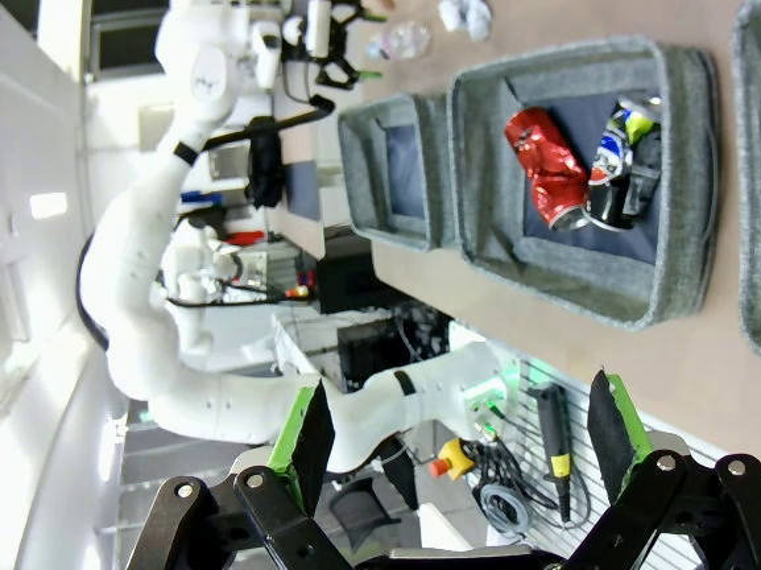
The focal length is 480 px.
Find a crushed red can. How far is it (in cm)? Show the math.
Location: (546, 157)
Opposite edges: (530, 179), (575, 156)
Apparent span = √((575 - 530)² + (179 - 156)²) = 51 px
Actual span ≈ 5.0 cm
Depth = focal length × actual span / apparent span = 480 × 5.0 / 51 = 47.1 cm
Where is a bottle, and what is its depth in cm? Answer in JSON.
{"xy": [405, 41], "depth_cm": 69.8}
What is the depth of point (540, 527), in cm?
83.3
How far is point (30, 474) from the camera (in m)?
1.976
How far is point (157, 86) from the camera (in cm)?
506.8
